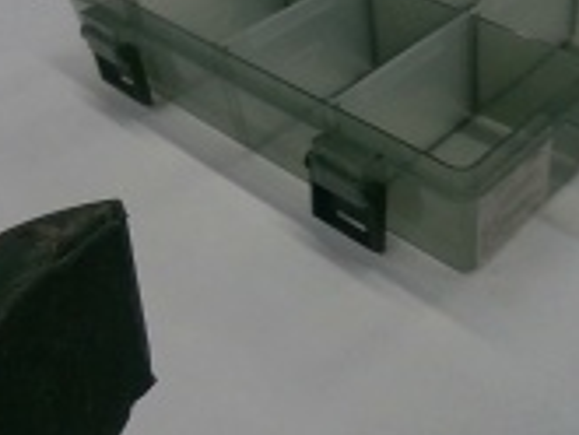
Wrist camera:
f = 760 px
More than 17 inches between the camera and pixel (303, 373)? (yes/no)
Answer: no
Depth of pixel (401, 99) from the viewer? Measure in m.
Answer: Close to 0.234 meters.
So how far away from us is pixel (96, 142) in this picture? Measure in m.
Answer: Pixel (96, 142) sits about 0.289 meters away.
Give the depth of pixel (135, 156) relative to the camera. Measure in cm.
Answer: The depth is 28.0 centimeters.
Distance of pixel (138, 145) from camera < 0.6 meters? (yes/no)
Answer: yes
